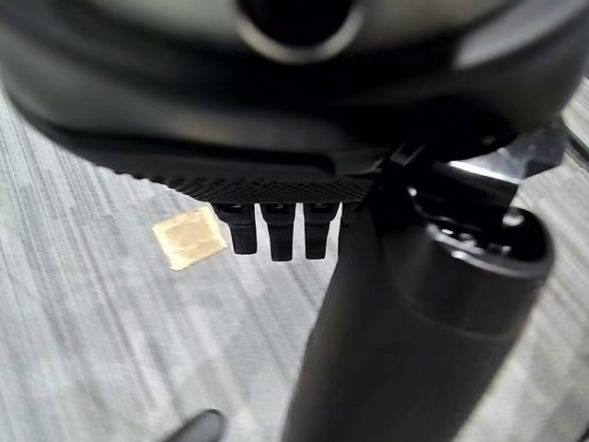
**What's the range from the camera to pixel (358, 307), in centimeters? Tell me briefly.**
Pixel (358, 307) sits 7.3 cm from the camera.

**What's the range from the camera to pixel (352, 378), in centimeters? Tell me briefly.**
Pixel (352, 378) sits 8.2 cm from the camera.

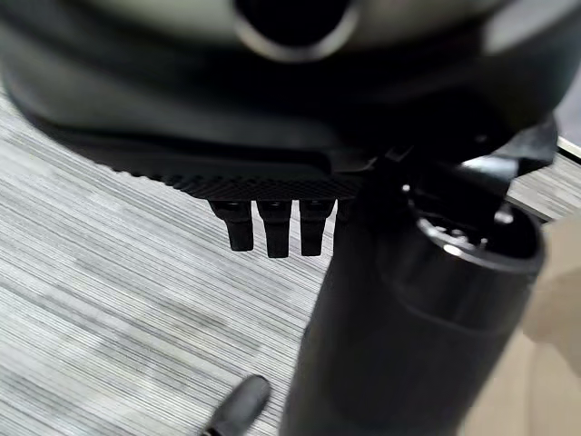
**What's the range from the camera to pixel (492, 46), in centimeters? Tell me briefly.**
Pixel (492, 46) sits 4.2 cm from the camera.

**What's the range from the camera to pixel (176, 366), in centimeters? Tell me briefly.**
Pixel (176, 366) sits 58.6 cm from the camera.

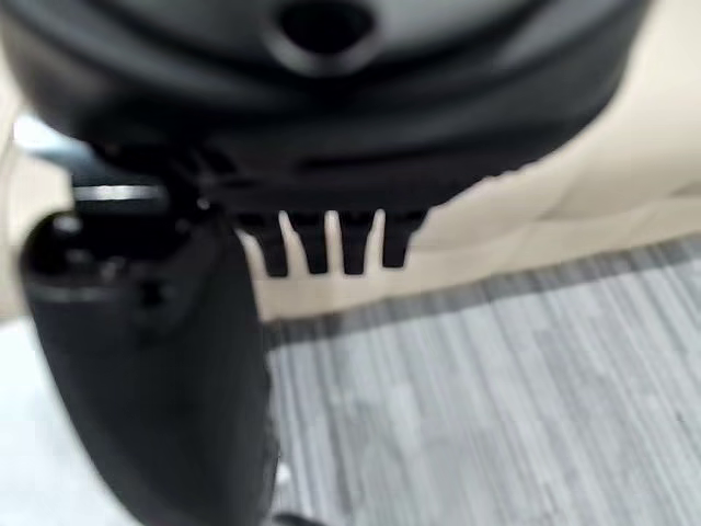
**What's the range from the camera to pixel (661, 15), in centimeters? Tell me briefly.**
Pixel (661, 15) sits 31.4 cm from the camera.

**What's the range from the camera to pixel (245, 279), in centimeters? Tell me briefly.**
Pixel (245, 279) sits 8.1 cm from the camera.

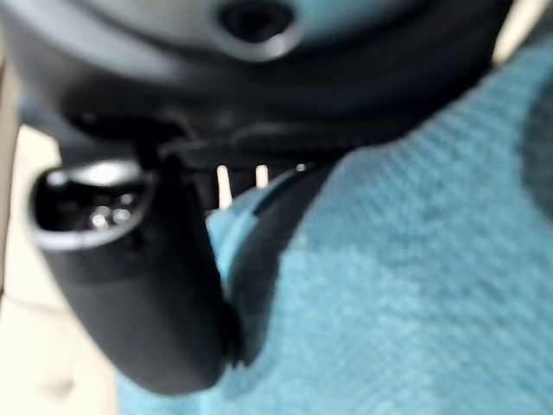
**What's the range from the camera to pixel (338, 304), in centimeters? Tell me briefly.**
Pixel (338, 304) sits 6.4 cm from the camera.

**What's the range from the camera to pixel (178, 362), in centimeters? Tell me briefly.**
Pixel (178, 362) sits 7.8 cm from the camera.

